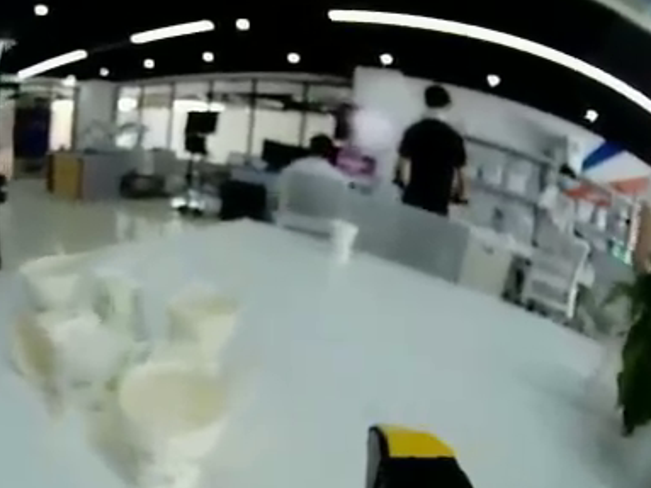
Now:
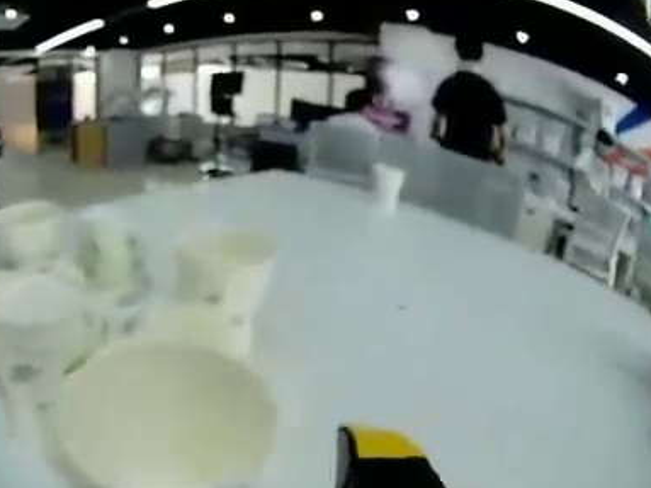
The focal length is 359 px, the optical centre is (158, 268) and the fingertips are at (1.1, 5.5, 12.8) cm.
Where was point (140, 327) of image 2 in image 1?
[149, 358]
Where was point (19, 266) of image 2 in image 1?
[50, 309]
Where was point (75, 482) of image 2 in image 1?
[107, 463]
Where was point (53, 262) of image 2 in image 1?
[78, 308]
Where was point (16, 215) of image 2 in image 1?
[44, 267]
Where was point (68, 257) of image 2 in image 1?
[87, 305]
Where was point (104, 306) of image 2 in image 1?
[125, 344]
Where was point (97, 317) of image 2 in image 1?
[121, 351]
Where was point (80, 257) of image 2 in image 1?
[96, 306]
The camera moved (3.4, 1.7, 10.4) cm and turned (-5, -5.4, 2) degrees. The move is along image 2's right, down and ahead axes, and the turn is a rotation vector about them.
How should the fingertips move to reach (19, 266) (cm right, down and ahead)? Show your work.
Match in image 1: (50, 309)
Lens distortion: small
Corrected for the turn = (50, 309) rotated by (5, 5.4, -2) degrees = (87, 280)
Parallax in x = 87 - 19 = 68 px
Pixels from centre = 87 - 158 = -71 px
Depth = (focal length * move right - pixels from centre * move ahead) / parallax = (359 * 3.4 - (-71) * 10.4) / 68 = (1220.6 - (-738.4)) / 68 = 1959 / 68 = 28.8 cm
Right of the camera: about -11.7 cm
Down from the camera: about -0.2 cm
From the fingertips = (right, down, depth) - fingertips = (-11.7, -0.2, 28.8) - (1.1, 5.5, 12.8) = (-12.8, -5.7, 16.0) cm
Between the fingers? no
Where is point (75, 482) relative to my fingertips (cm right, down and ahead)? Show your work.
Match in image 1: (107, 463)
Lens distortion: too large to triangulate
Estimated depth: about 15.7 cm
Right of the camera: about -4.2 cm
Down from the camera: about 10.9 cm
From the fingertips = (right, down, depth) - fingertips = (-4.2, 10.9, 15.7) - (1.1, 5.5, 12.8) = (-5.3, 5.4, 2.9) cm
Between the fingers? no
